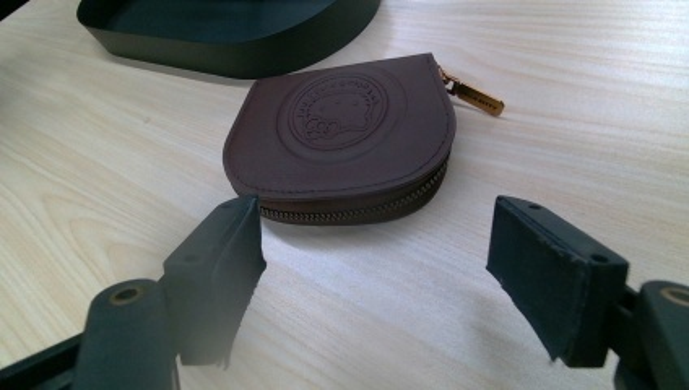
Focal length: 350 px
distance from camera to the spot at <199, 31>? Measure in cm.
29.8
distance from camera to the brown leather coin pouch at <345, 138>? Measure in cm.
15.7
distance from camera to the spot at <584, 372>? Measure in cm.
9.8
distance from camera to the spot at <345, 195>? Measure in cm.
14.2
